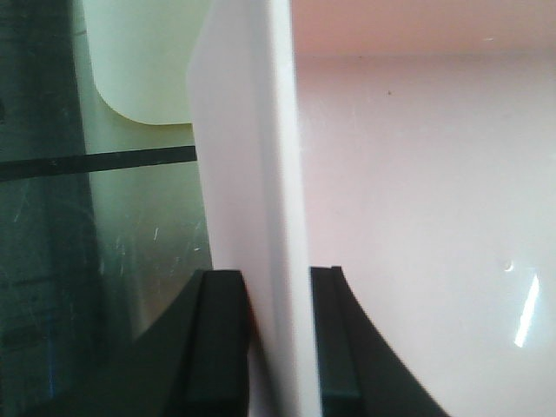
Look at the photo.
Depth reading at the spot at (188, 211)? Tell me briefly. -> 13.1 inches from the camera.
Depth reading at the spot at (450, 103)? Tell me briefly. -> 8.7 inches from the camera.
Depth reading at the spot at (401, 142)? Tell me briefly. -> 8.5 inches from the camera.
Depth reading at the spot at (48, 73)? Tell me briefly. -> 13.2 inches from the camera.
Depth reading at the spot at (244, 330)? Tell me briefly. -> 3.5 inches from the camera.
